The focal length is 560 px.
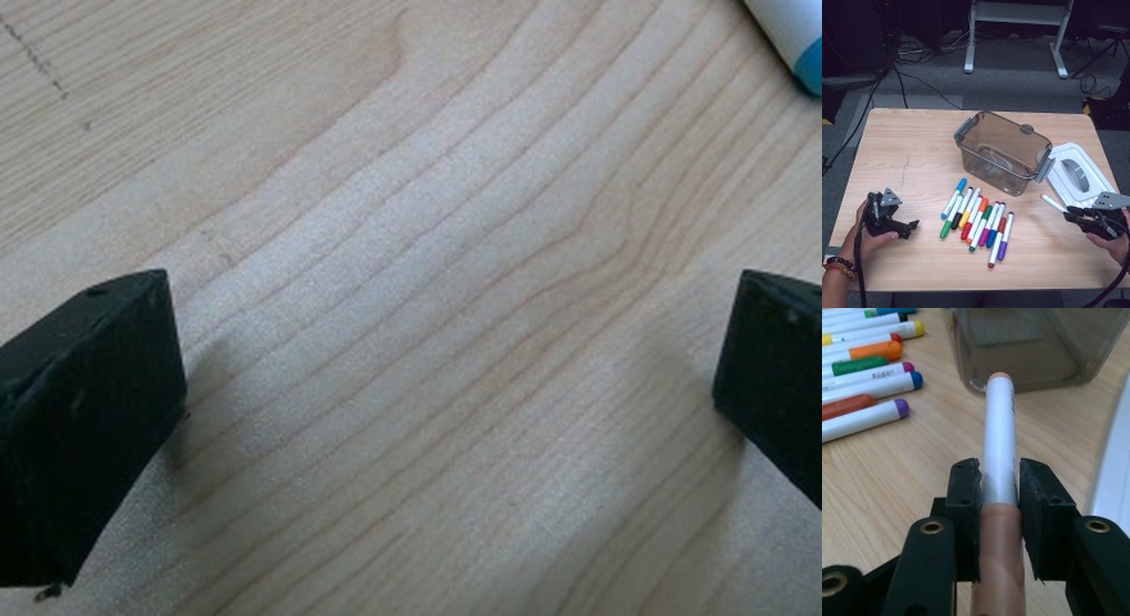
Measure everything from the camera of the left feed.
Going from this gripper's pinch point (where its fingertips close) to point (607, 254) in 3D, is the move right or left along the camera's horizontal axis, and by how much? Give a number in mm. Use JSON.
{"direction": "right", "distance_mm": 28}

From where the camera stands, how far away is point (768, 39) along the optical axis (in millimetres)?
127

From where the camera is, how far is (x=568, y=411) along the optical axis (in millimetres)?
95

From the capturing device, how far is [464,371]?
0.320 ft

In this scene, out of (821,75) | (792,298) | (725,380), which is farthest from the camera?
(821,75)

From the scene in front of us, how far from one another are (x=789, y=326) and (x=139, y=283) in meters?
0.084

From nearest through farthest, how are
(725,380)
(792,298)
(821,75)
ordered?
(792,298)
(725,380)
(821,75)

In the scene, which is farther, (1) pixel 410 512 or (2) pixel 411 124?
(2) pixel 411 124

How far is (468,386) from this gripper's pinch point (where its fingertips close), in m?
0.019

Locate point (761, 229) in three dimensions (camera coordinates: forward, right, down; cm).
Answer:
(10.8, 6.8, -1.5)

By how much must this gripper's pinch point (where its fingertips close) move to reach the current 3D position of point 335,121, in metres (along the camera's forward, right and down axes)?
(0.006, -0.025, -0.041)

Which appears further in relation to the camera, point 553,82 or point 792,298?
point 553,82

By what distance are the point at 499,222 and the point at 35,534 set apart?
0.086 meters

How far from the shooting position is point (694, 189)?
0.112 meters

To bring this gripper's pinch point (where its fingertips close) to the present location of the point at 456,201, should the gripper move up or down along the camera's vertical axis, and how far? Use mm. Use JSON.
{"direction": "up", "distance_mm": 23}

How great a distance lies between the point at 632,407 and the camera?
0.313 feet

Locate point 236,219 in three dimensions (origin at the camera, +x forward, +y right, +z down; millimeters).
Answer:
(108, -34, -17)

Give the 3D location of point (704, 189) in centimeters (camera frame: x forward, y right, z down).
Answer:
(11.2, 5.9, -2.4)

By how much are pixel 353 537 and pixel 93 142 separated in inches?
3.73

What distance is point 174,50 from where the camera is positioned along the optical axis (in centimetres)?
12.5

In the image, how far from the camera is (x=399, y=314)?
101 mm

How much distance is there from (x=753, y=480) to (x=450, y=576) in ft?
0.170

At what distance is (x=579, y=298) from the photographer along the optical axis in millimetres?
103

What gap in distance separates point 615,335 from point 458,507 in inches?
1.62

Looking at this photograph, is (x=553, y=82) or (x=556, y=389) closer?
(x=556, y=389)

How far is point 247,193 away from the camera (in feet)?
0.363

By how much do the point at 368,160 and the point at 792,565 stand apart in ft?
0.333
